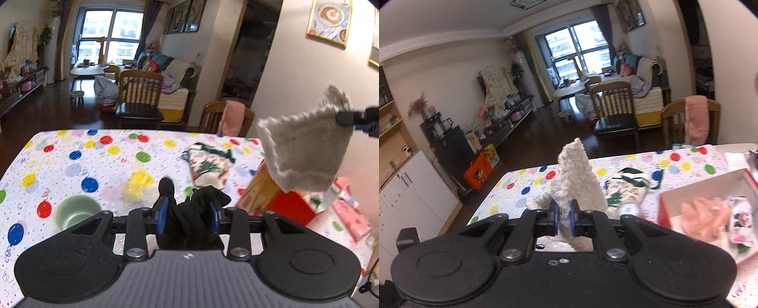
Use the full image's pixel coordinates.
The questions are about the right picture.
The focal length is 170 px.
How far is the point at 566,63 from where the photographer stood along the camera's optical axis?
14.336 feet

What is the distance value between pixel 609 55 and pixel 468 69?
3.380 metres

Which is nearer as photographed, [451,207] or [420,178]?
[420,178]

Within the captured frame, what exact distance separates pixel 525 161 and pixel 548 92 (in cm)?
291.1

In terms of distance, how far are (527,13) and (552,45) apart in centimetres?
134.4

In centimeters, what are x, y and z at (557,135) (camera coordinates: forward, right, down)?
(290.7, -11.9, -44.0)

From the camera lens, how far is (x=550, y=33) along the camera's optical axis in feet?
12.820

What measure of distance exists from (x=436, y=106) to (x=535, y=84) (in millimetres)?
2927

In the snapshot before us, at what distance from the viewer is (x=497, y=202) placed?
704 millimetres

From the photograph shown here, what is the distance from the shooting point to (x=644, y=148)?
1.755 metres

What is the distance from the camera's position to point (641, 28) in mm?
1844

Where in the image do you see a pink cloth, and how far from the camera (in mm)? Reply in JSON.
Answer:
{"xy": [704, 218], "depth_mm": 276}

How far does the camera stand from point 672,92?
5.406 ft

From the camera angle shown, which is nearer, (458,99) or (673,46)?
(673,46)

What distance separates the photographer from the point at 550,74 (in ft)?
15.136

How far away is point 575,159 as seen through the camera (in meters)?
0.133

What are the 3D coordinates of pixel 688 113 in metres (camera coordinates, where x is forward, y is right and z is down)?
(0.842, 0.751, -0.290)

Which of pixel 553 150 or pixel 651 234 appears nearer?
pixel 651 234
